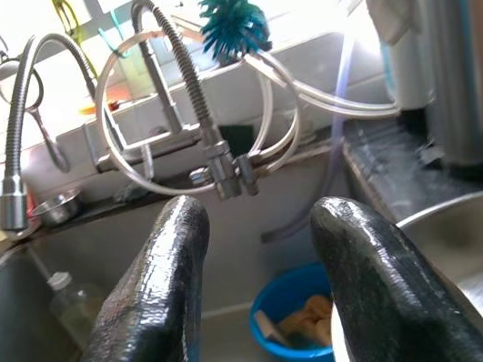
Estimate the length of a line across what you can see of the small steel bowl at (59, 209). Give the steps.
True span: about 6.8 cm
Edges: (40, 218), (79, 200)
Span in pixels = sqrt((79 - 40)^2 + (218 - 200)^2) = 43 px
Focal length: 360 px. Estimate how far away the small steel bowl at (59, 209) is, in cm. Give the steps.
Distance from the camera = focal length * true span / span in pixels = 360 * 6.8 / 43 = 56.9 cm
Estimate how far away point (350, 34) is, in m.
0.445
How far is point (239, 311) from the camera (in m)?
0.583
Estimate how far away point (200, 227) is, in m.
0.089
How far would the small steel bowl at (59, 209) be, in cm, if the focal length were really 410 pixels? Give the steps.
Distance from the camera = focal length * true span / span in pixels = 410 * 6.8 / 43 = 64.8 cm
